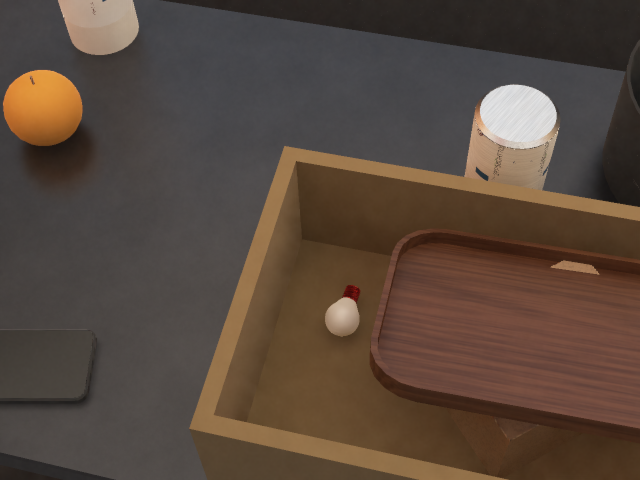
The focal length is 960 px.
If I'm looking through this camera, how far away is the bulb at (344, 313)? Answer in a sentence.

The depth of the bulb at (344, 313) is 32.3 inches.

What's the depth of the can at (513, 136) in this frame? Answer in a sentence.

In camera coordinates, the can at (513, 136) has a depth of 32.4 inches.

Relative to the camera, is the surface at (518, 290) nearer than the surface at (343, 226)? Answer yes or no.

Yes

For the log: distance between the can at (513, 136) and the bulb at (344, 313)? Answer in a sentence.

The estimated distance from the bulb at (344, 313) to the can at (513, 136) is 8.2 inches.

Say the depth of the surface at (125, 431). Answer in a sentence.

The surface at (125, 431) sits 31.5 inches from the camera.

